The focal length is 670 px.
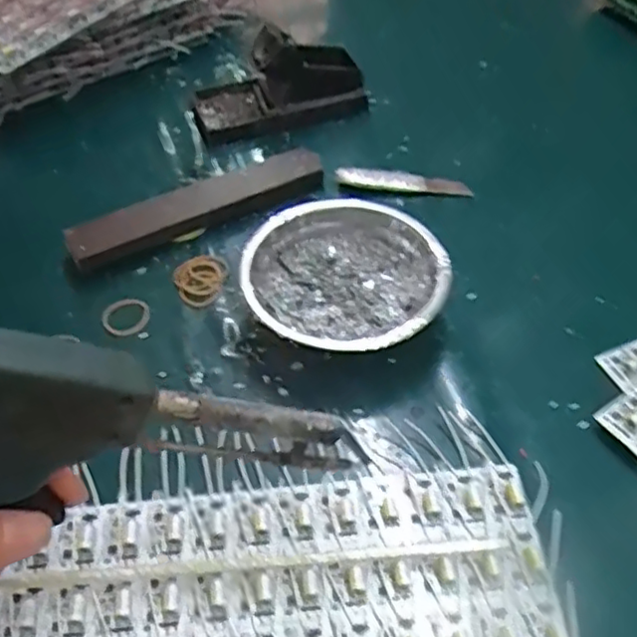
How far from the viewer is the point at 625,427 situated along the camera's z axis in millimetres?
370

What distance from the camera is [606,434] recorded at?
37.4cm

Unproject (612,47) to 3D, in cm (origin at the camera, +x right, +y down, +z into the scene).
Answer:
(28.6, -26.4, 65.1)

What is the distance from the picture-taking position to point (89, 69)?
0.600 meters

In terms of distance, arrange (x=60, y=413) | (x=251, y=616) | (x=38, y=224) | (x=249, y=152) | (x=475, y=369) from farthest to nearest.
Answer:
(x=38, y=224)
(x=249, y=152)
(x=475, y=369)
(x=251, y=616)
(x=60, y=413)

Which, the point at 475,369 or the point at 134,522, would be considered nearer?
the point at 134,522

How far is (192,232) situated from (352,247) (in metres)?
0.120

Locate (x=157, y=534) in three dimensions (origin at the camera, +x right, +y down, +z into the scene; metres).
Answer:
(-0.083, 0.112, 0.346)

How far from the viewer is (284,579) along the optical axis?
0.331 metres

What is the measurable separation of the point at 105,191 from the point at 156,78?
18.3cm

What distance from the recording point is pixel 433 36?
4.372 feet

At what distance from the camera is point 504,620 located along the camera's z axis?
1.043ft

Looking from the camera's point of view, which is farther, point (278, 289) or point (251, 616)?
point (278, 289)

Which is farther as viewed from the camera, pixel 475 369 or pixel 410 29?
pixel 410 29

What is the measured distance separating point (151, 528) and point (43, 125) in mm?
444

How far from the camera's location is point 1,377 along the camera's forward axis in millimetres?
211

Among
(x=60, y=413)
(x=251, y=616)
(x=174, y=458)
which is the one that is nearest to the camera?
(x=60, y=413)

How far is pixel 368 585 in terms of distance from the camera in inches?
12.89

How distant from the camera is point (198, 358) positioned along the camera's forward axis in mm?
429

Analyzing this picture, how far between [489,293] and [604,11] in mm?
400

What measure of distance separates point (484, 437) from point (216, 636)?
0.587ft

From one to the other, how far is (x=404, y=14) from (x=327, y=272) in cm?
104.0

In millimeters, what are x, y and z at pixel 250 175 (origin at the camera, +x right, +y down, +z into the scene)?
(-51, -107, 501)
